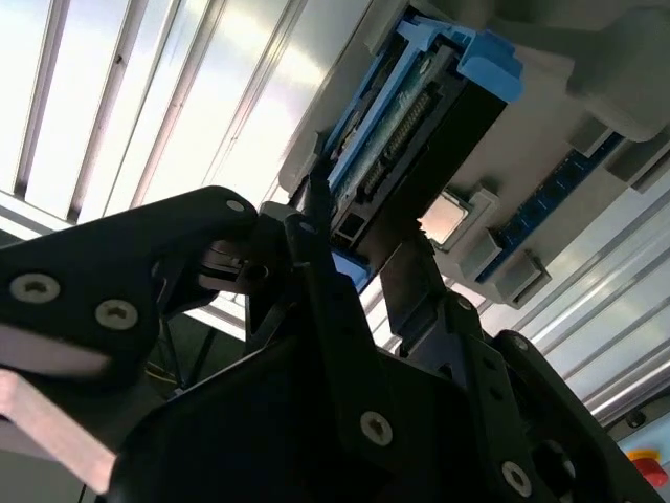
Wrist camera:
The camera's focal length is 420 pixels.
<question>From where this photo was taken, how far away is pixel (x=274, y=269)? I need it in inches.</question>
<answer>Around 4.3 inches.</answer>
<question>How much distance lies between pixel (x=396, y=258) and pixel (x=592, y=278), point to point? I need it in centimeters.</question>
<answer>Around 26.0 centimeters.</answer>
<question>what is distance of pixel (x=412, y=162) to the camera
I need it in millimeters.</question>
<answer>Around 124 millimeters.</answer>
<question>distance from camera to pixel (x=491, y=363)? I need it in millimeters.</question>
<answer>Around 93 millimeters.</answer>
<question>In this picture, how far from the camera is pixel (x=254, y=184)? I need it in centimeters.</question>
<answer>Around 29.9 centimeters.</answer>
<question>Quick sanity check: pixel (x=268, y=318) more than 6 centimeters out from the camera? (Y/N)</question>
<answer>Y.</answer>
